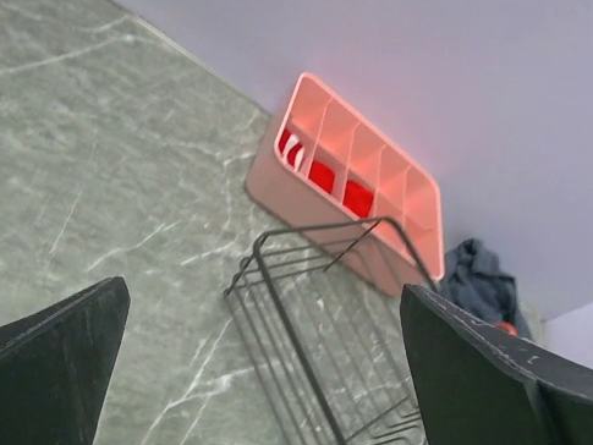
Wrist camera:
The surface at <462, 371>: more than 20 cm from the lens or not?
No

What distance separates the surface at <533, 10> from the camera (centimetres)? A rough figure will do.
64

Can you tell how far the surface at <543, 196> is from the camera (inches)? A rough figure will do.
33

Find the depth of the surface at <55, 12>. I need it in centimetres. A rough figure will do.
59

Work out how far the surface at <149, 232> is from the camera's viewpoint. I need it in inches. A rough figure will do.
20

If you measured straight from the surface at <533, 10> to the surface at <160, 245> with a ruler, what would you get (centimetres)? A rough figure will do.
56

